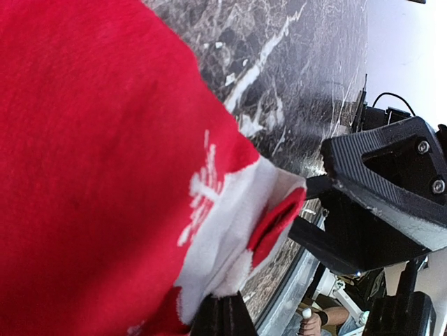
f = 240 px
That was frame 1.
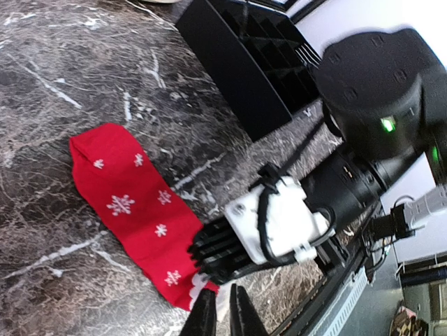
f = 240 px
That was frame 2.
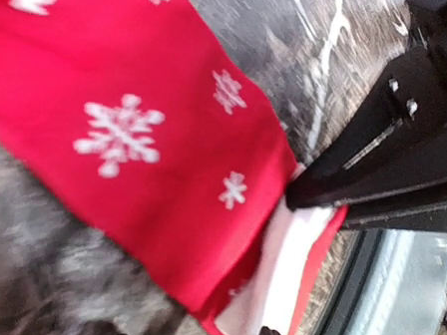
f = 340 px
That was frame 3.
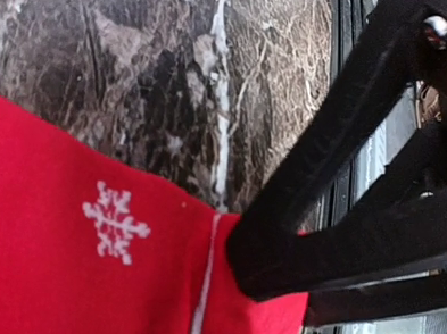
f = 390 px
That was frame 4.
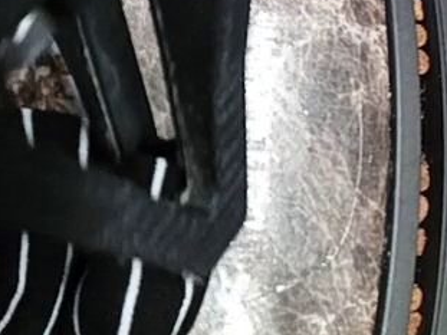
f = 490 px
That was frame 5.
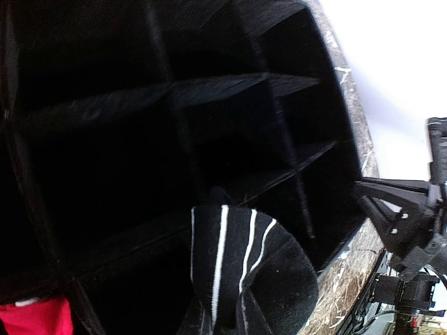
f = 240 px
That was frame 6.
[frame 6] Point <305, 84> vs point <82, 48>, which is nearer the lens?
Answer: point <82, 48>
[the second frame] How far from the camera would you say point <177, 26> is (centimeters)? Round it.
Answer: about 35 cm
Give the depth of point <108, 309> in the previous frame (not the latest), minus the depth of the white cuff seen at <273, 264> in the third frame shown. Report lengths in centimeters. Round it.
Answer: -3 cm
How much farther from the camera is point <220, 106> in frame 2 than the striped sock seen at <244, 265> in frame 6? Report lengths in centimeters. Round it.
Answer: 26 cm
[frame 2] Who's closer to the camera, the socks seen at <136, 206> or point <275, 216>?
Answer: point <275, 216>
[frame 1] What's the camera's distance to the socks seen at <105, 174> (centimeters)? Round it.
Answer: about 4 cm
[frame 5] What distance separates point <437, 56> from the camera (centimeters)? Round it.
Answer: about 14 cm
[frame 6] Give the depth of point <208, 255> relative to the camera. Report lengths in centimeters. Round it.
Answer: about 8 cm
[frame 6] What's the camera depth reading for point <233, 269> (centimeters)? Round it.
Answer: about 7 cm
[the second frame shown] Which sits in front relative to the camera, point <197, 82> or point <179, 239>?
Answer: point <179, 239>
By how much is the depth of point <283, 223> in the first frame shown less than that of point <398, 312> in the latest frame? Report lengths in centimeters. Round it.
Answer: 23 cm
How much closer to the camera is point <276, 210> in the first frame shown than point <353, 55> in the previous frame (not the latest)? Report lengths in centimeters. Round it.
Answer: 4 cm
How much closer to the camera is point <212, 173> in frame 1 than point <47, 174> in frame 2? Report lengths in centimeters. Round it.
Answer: 11 cm
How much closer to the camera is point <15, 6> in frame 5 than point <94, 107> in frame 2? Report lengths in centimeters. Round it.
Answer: 18 cm
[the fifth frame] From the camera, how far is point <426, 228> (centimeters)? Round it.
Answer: about 13 cm
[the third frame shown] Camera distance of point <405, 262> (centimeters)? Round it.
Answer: about 29 cm
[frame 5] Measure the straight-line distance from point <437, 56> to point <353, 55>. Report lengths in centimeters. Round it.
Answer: about 3 cm
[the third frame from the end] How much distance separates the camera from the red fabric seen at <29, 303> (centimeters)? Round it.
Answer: about 5 cm
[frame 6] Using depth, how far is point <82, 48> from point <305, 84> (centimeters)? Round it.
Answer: about 20 cm
